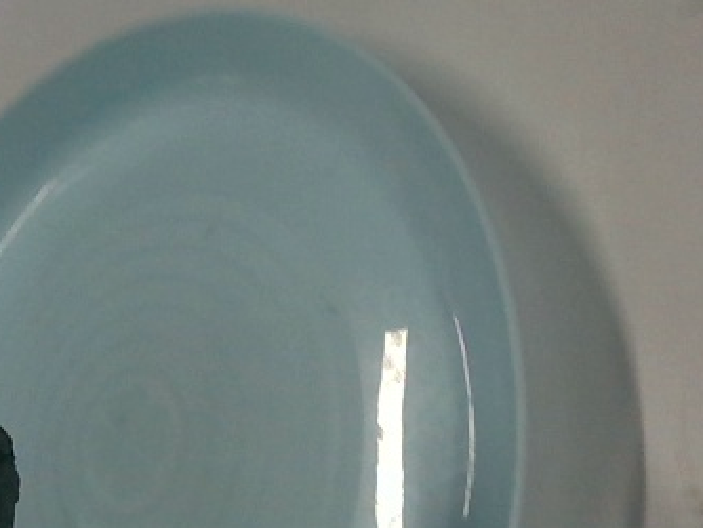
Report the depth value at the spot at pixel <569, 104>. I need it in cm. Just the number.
15.3
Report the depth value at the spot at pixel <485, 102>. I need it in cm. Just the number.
16.1
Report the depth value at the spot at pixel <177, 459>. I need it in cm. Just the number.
16.9
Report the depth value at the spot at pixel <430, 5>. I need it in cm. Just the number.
17.5
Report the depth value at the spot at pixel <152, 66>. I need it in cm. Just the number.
19.7
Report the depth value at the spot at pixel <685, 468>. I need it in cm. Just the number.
12.5
